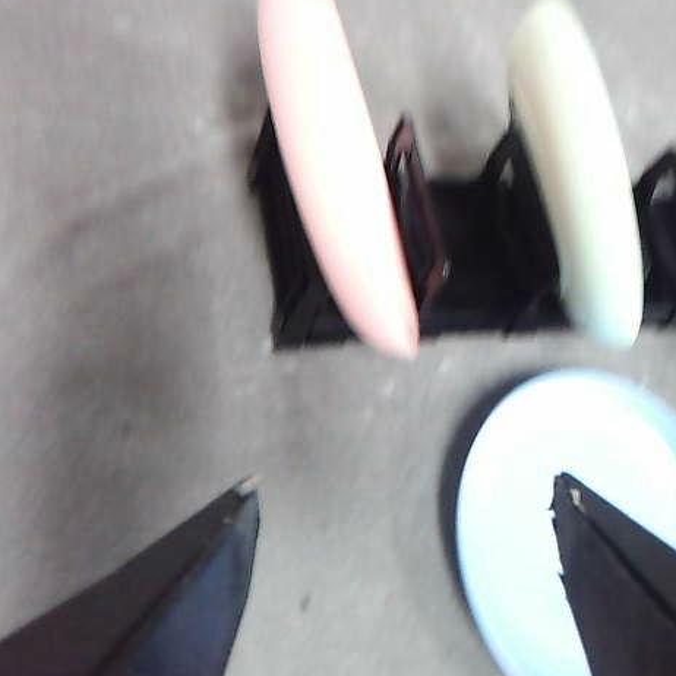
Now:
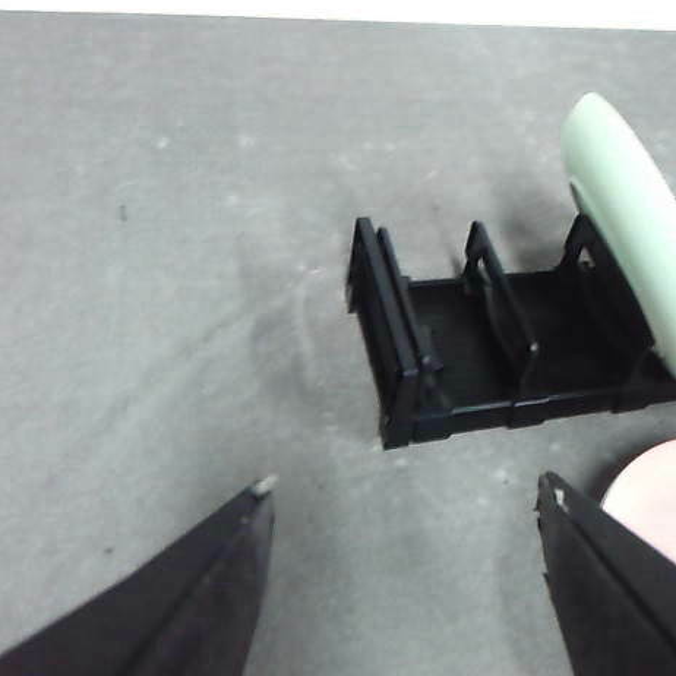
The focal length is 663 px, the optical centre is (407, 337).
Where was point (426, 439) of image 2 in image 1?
[319, 345]
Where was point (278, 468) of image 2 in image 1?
[155, 360]
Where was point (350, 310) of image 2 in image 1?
[251, 189]
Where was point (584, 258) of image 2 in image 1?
[505, 176]
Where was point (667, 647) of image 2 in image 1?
on the gripper
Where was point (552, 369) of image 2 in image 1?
[455, 288]
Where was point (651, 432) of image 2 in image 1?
[533, 362]
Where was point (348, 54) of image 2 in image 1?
out of view
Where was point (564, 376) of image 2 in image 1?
[464, 297]
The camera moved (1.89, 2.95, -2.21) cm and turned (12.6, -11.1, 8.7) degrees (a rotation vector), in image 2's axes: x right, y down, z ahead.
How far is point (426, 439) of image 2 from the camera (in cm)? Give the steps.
In image 1: (319, 345)
Lens distortion: small
Without the rotation = (319, 345) rotated by (-12.6, 11.1, -8.7) degrees = (461, 497)
Shift in y = 497 − 439 = 58 px
Pixels from centre = 497 − 337 = 160 px
Depth = (focal length × move down − pixels from centre × move ahead) / shift = (663 × 2.95 − 160 × (-2.21)) / 58 = (1955.85 − (-353.6)) / 58 = 2309.45 / 58 = 39.8 cm
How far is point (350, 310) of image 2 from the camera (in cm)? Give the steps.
In image 1: (251, 189)
Lens distortion: small
Without the rotation = (251, 189) rotated by (-12.6, 11.1, -8.7) degrees = (375, 353)
Shift in y = 353 − 310 = 43 px
Pixels from centre = 353 − 337 = 16 px
Depth = (focal length × move down − pixels from centre × move ahead) / shift = (663 × 2.95 − 16 × (-2.21)) / 43 = (1955.85 − (-35.36)) / 43 = 1991.21 / 43 = 46.3 cm
